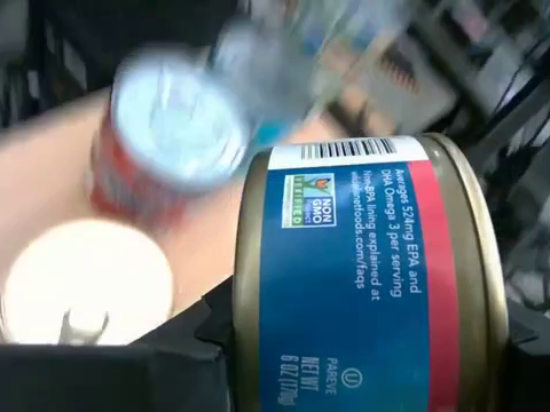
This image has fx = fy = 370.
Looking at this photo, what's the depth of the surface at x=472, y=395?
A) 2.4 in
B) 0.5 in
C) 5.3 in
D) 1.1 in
A
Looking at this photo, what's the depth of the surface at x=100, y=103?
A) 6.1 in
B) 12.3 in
B
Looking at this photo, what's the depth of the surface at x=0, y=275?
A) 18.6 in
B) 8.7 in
B
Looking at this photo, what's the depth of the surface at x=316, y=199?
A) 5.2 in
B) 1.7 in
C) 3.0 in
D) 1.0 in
C
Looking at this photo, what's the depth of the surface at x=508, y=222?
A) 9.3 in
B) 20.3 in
B
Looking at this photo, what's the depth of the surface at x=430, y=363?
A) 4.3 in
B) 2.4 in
B
